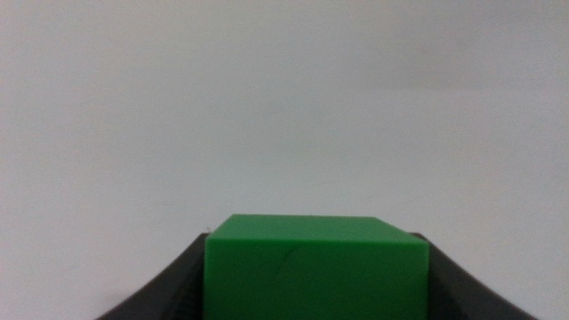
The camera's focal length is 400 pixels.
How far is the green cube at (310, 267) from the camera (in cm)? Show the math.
Actual span ≈ 5.3 cm
Endpoints: (204, 267), (427, 267)
Span in pixels = 427 - 204 = 223 px
Distance from the camera = focal length × actual span / span in pixels = 400 × 5.3 / 223 = 9.5 cm
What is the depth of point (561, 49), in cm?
32.3
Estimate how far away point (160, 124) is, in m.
0.292
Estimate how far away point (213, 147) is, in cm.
29.3
